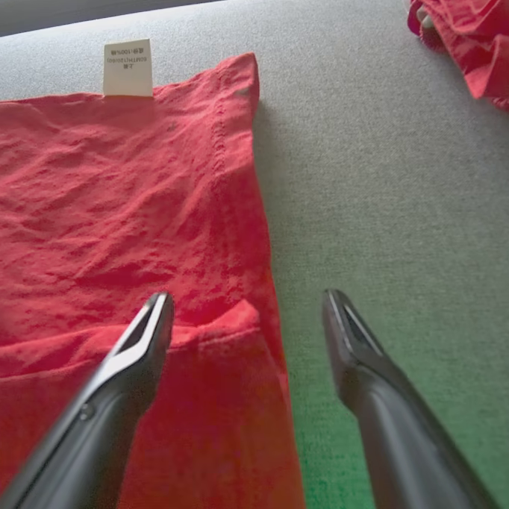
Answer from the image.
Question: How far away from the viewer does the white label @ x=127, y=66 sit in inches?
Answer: 8.0 in

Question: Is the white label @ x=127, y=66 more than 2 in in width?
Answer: nope

